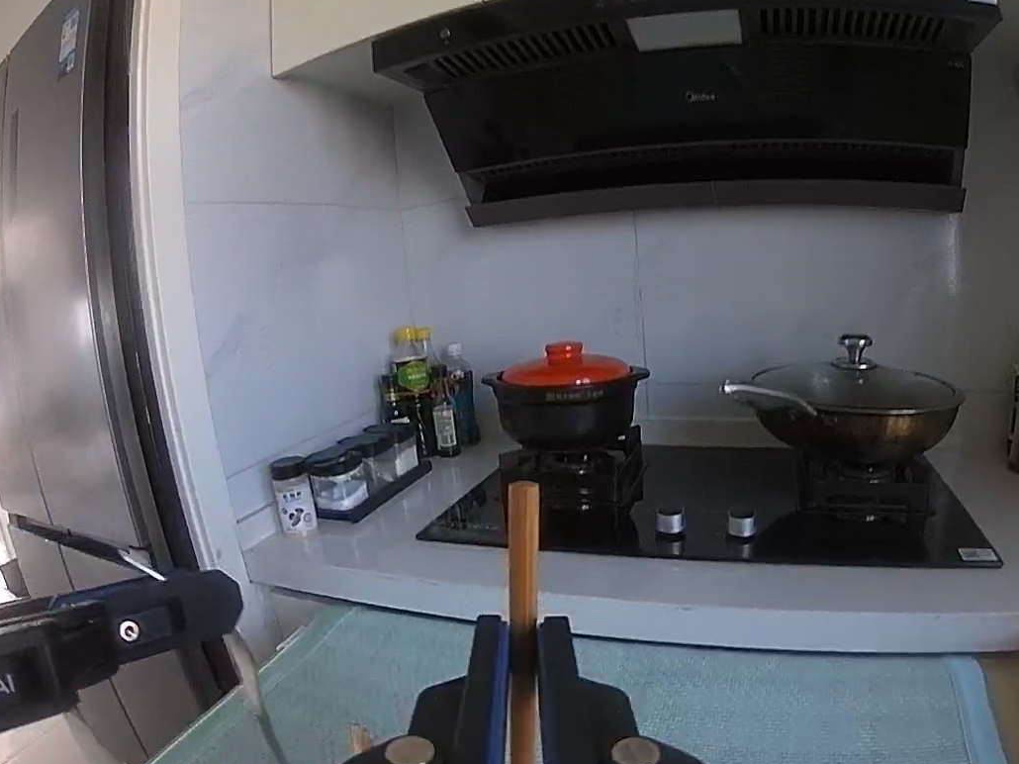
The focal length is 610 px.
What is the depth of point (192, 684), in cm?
91.7
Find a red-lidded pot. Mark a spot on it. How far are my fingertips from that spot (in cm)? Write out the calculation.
Where the fingertips would meet: pixel (523, 638), depth: about 12.9 cm
Red-lidded pot: pixel (569, 396), depth: about 83.1 cm
Ahead = object depth - fingertip depth = 83.1 - 12.9 = 70.2 cm
Right of the fingertips: about 6.9 cm
Down from the fingertips: about -13.9 cm
Total distance = sqrt(ahead^2 + right^2 + down^2) = sqrt(70.2^2 + 6.9^2 + (-13.9)^2) = 71.9 cm
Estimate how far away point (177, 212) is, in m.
0.662
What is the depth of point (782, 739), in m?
0.457
